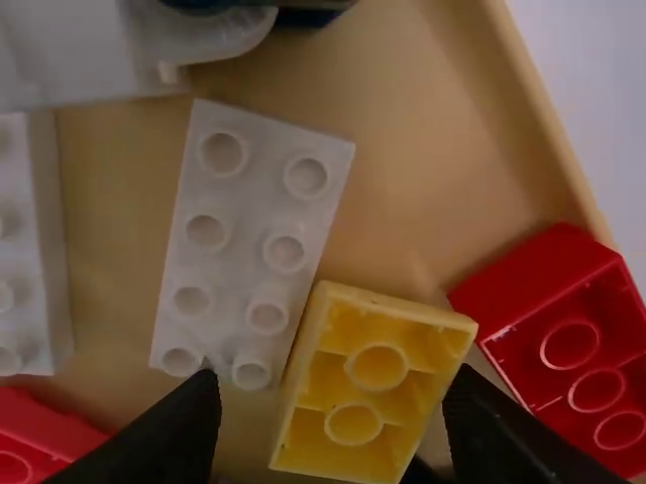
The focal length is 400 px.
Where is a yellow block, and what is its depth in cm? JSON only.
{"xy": [355, 422], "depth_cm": 8.5}
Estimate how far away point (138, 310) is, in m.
0.097
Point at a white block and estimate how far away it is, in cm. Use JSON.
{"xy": [242, 237], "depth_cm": 8.1}
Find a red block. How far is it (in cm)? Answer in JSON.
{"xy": [607, 353], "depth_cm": 8.6}
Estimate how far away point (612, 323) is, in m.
0.084
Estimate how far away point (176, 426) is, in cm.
6.9
